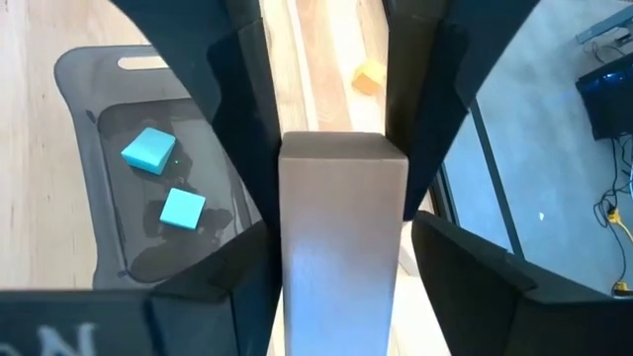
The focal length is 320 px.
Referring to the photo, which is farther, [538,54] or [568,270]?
[538,54]

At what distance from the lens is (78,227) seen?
0.914 ft

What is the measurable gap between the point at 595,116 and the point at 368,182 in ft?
9.784

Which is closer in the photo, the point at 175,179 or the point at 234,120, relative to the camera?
the point at 234,120

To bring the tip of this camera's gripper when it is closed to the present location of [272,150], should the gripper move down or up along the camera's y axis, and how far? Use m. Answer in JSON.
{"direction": "up", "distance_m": 0.024}

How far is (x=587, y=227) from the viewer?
6.521ft

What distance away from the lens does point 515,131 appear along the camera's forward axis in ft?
6.324

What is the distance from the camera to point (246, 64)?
0.061 m

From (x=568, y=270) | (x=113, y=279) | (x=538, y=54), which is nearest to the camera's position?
(x=113, y=279)

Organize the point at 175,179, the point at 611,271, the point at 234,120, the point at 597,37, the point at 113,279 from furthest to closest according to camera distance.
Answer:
the point at 597,37
the point at 611,271
the point at 175,179
the point at 113,279
the point at 234,120

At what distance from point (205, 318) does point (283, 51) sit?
1.298ft

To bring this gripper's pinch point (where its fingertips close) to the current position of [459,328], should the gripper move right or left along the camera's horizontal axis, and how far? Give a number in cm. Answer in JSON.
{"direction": "right", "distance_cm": 2.4}

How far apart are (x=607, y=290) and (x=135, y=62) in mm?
2665

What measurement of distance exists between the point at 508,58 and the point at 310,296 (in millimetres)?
2477

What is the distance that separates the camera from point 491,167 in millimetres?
1772

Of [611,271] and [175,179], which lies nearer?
[175,179]

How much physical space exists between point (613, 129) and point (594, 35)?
2.544 feet

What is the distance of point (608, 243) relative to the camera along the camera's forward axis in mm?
2036

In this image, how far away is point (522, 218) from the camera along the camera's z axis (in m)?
1.780

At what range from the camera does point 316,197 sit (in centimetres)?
7.8

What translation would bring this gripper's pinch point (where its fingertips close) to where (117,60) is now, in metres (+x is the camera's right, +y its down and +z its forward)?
(-0.174, -0.113, 0.151)

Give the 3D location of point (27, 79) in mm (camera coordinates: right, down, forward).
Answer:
(-266, -89, 291)

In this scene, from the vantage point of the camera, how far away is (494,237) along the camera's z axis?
166.2cm

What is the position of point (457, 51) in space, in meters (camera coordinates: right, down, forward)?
(0.027, -0.024, 0.061)

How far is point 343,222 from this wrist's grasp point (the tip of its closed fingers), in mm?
30

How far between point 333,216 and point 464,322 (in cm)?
4.0

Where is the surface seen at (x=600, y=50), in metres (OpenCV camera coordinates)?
(2.301, -1.012, 2.560)
